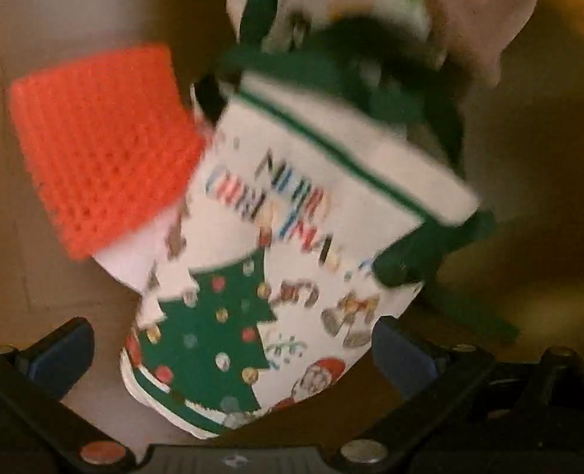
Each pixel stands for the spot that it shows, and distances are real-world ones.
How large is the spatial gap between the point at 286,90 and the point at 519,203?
0.680ft

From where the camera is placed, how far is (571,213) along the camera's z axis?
300 mm

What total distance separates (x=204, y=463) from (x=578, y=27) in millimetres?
412

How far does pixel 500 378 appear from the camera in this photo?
0.088 meters

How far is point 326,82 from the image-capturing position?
0.529ft

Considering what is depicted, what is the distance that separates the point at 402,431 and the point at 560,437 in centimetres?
2.8

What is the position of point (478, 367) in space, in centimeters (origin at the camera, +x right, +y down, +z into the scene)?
(4.3, 2.9, 9.1)

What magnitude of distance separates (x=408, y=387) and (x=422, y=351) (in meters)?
0.013

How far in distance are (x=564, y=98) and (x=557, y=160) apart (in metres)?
0.053

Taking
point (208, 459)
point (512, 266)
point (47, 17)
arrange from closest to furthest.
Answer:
1. point (208, 459)
2. point (47, 17)
3. point (512, 266)

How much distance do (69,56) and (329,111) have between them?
0.490ft

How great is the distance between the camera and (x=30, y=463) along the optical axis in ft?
0.163

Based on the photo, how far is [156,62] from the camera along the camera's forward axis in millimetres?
194

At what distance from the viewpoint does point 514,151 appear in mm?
283

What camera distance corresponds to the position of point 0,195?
20.3 centimetres

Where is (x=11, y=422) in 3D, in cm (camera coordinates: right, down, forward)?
(-4.9, 3.5, 6.4)

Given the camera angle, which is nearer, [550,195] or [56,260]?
[56,260]

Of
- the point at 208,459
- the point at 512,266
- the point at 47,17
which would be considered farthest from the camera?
the point at 512,266

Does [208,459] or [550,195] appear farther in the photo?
[550,195]

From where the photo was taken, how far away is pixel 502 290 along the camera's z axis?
28.6cm

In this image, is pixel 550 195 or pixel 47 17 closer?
pixel 47 17

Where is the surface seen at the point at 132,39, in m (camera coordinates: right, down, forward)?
(-0.084, -0.107, 0.212)

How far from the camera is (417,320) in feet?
0.920
